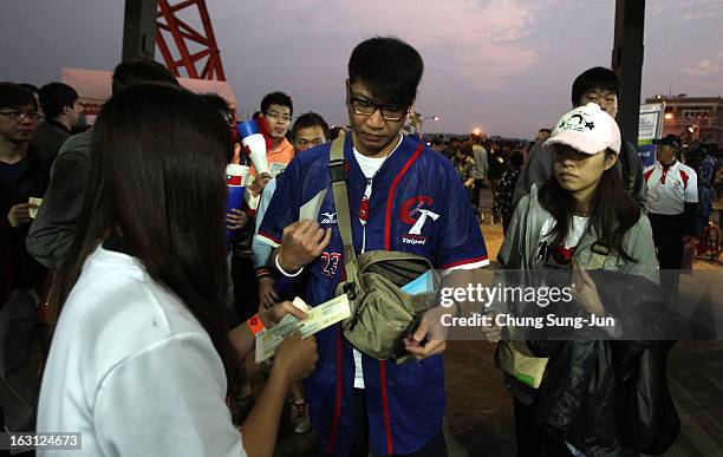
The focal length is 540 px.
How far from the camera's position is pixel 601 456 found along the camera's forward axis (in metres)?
2.19

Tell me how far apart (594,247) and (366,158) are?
1.10 metres

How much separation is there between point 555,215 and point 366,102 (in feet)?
3.56

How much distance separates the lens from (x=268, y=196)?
3.46m

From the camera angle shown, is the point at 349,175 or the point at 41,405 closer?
the point at 41,405

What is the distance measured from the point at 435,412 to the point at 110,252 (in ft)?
5.10

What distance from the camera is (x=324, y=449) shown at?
226 centimetres

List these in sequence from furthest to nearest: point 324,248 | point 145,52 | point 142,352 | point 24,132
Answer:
point 145,52, point 24,132, point 324,248, point 142,352

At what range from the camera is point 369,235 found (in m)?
2.19

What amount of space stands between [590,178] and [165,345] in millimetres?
2097

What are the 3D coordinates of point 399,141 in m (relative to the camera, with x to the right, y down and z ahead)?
(0.17, -0.38, 2.32)

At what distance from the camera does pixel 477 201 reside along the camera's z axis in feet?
50.8

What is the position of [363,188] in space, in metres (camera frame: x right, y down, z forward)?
(0.01, -0.17, 2.25)

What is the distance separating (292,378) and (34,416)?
0.60 m

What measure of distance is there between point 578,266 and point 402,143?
91 cm

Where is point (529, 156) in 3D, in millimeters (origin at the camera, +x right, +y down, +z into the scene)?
(1160, -497, 3693)

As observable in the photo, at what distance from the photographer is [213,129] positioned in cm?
117

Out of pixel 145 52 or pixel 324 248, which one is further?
pixel 145 52

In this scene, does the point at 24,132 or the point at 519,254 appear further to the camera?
the point at 24,132

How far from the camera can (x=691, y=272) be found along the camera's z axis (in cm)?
831

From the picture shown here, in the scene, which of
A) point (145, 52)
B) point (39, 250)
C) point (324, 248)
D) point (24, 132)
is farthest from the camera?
point (145, 52)

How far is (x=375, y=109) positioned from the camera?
214 centimetres

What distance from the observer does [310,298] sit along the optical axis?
7.48ft
